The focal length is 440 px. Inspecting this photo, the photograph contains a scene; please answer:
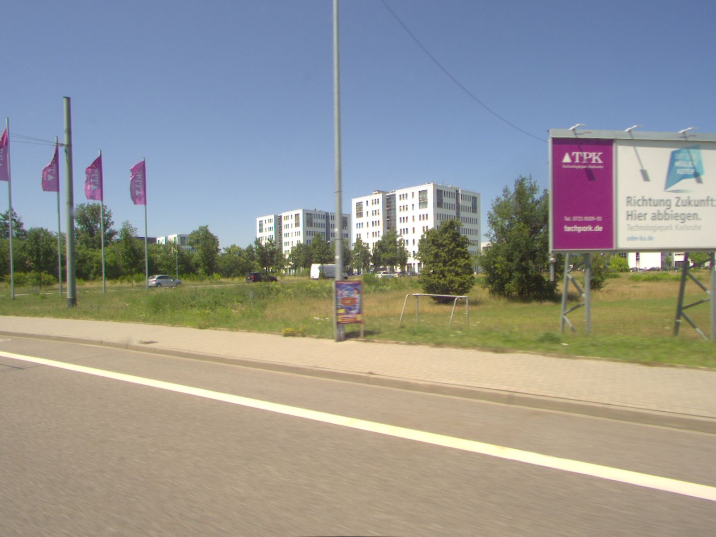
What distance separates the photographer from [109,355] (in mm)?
8520

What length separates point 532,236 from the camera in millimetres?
50161

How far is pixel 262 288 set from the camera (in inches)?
1862

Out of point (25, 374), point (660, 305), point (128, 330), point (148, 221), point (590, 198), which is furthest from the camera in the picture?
point (660, 305)

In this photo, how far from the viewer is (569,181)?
15250 millimetres

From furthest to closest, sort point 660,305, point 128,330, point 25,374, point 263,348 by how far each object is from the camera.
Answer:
1. point 660,305
2. point 128,330
3. point 263,348
4. point 25,374

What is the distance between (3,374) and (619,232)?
56.9ft

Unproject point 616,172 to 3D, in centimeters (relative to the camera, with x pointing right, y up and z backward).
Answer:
(892, 320, -1551)

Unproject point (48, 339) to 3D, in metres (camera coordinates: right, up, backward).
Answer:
(-7.82, -1.73, -10.85)

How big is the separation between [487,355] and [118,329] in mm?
9713

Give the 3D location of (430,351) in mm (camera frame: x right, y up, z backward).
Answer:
(1322, -1455, -8071)

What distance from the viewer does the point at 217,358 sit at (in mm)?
7980

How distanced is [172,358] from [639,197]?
15802 millimetres

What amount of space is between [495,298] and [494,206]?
32.8 ft

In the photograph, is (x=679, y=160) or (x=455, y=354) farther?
(x=679, y=160)

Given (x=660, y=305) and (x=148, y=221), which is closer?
(x=148, y=221)

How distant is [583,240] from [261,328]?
37.0ft

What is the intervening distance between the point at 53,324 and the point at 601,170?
735 inches

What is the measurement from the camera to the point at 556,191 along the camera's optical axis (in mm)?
15165

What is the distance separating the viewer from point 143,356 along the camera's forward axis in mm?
8351

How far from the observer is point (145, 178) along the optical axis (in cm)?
4058

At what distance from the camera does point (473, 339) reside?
886cm
